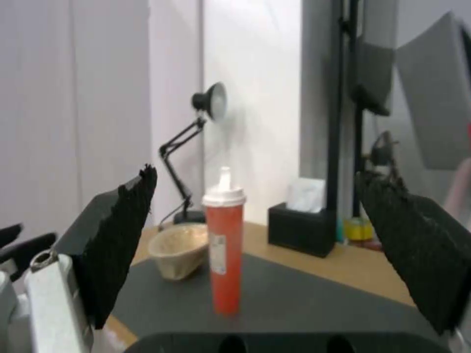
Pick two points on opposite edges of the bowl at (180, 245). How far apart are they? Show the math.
Real span ≈ 13.9 cm
Opposite edges: (171, 226), (193, 270)
Span in pixels = √((193 - 171)² + (270 - 226)²) = 49 px
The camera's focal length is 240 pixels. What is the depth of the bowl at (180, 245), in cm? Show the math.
Distance from the camera = focal length · real span / span in pixels = 240 · 13.9 / 49 = 68.1 cm
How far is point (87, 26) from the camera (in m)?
1.142
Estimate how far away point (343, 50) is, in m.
0.943
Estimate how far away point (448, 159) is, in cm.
153.9
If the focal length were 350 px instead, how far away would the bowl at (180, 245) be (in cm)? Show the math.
Distance from the camera = focal length · real span / span in pixels = 350 · 13.9 / 49 = 99.3 cm
